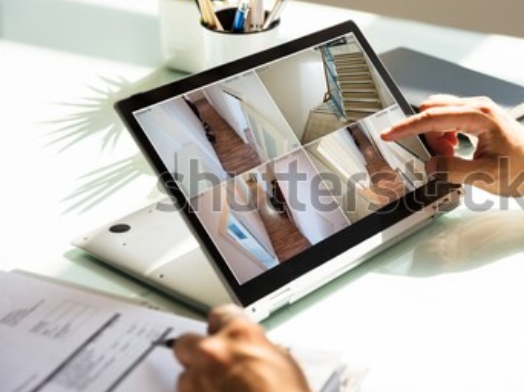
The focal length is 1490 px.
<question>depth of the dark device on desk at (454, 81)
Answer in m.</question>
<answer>1.887 m</answer>
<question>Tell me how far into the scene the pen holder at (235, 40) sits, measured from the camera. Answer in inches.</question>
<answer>70.7 in</answer>
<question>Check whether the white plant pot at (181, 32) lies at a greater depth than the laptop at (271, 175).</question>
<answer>yep</answer>
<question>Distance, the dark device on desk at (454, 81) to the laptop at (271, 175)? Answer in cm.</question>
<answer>42.3 cm</answer>
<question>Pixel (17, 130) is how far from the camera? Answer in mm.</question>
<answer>1753 mm</answer>
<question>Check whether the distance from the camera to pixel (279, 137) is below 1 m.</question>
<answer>nope</answer>
